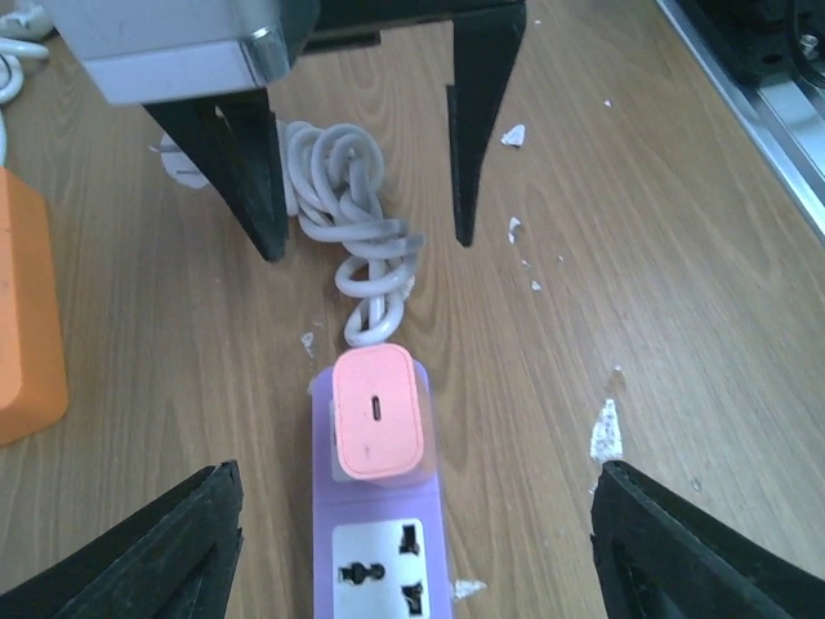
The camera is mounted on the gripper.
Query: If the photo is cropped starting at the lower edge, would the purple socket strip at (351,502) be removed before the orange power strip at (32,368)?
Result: yes
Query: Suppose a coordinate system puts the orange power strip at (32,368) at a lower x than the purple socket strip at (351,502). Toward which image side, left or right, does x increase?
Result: right
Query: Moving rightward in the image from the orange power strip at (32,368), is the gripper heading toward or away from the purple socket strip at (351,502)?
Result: toward
